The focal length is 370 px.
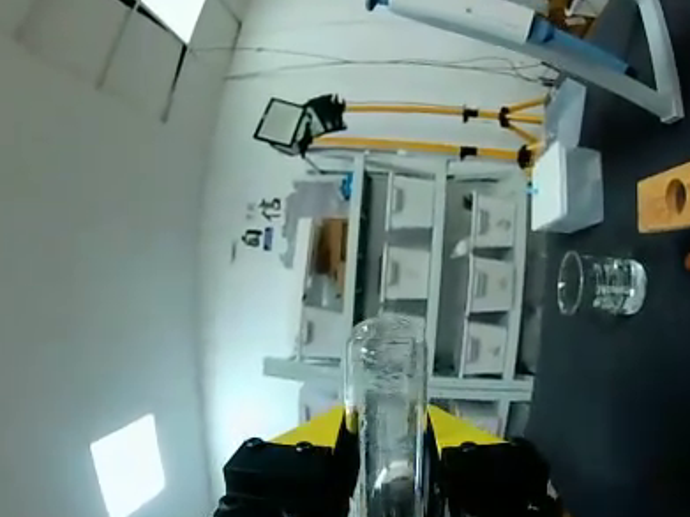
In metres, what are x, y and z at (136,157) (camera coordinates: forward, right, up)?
(1.913, -1.249, 0.599)

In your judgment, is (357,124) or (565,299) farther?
(357,124)

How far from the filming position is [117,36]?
4.940 feet

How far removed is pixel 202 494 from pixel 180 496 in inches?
12.56

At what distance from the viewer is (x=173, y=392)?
2.364m

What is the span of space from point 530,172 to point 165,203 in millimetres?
2165

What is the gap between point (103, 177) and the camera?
5.499 feet

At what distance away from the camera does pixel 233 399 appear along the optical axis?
255.9cm

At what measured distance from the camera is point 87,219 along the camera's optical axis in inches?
63.07

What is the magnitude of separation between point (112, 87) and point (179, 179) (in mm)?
858

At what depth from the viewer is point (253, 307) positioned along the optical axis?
8.309 ft

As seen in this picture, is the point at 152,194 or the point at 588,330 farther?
the point at 152,194

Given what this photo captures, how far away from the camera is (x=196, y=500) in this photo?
2.456m

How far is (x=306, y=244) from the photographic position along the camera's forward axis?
6.593 ft

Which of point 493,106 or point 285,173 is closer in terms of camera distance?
point 493,106

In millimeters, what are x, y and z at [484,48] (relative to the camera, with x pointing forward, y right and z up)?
(2193, 933, 1498)

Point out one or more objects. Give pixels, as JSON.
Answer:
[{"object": "tube", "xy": [387, 514]}]

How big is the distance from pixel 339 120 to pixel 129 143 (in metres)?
1.250
